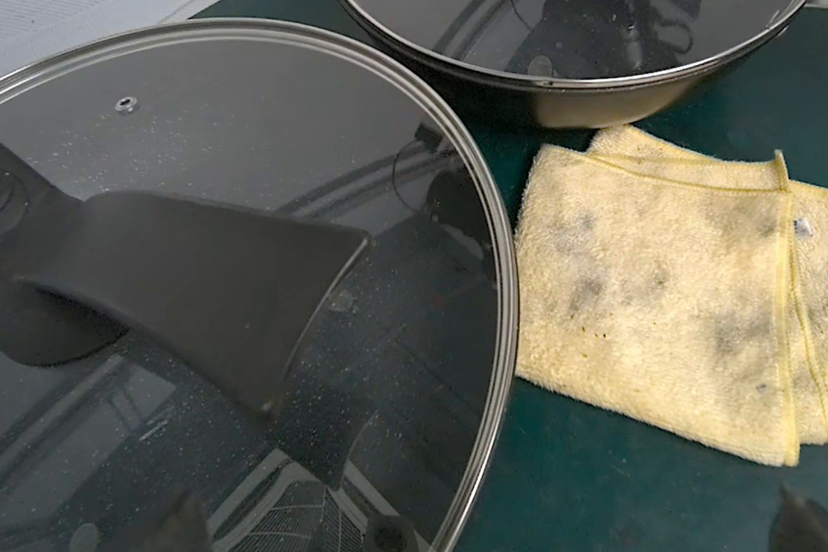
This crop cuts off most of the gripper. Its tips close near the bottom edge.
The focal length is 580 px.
- In which lateral direction, left or right, does the cloth near (682, 253) sit relative to the gripper?
- Right!
- What's the distance from my viewpoint to the cloth near (682, 253) (cm)?
- 30.8 centimetres, roughly.
